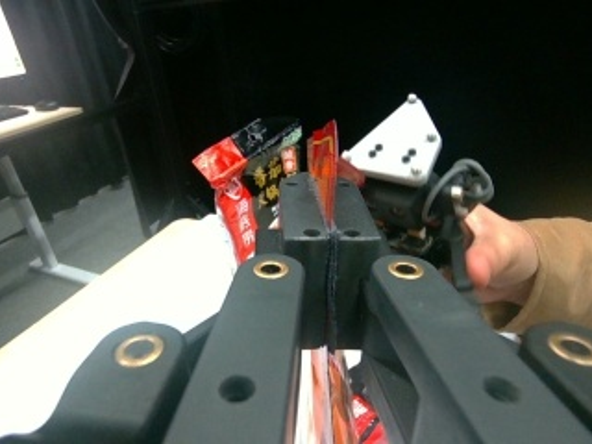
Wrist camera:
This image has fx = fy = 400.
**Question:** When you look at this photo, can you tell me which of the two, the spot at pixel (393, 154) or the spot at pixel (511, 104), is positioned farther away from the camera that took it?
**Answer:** spot at pixel (511, 104)

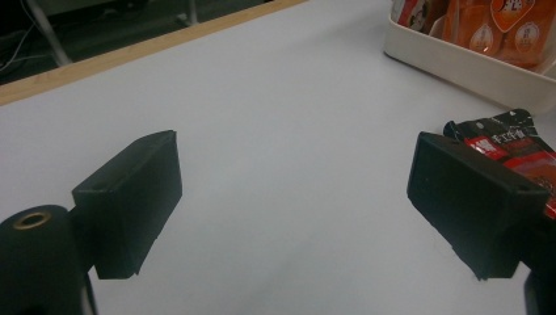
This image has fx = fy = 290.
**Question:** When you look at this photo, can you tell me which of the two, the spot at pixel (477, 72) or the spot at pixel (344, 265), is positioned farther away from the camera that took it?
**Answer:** spot at pixel (477, 72)

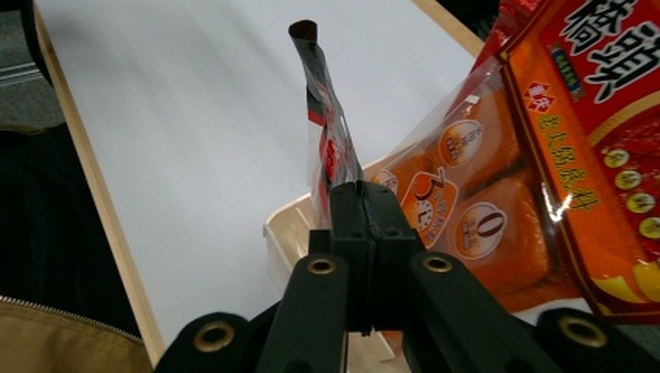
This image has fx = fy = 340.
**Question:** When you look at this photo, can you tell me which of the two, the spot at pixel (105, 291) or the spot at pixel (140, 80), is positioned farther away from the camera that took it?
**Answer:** spot at pixel (140, 80)

